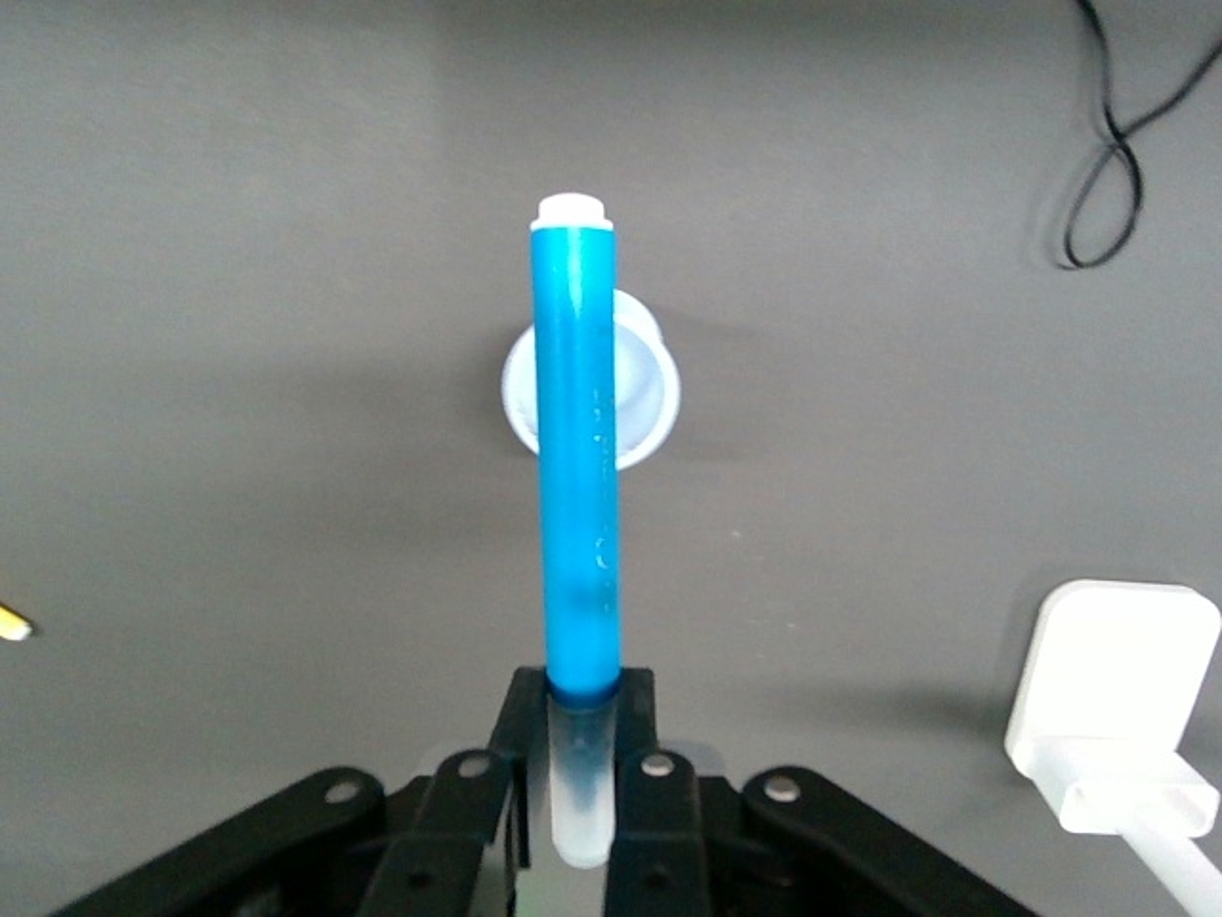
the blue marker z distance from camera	12.9 cm
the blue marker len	9.8 cm
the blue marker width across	1.5 cm
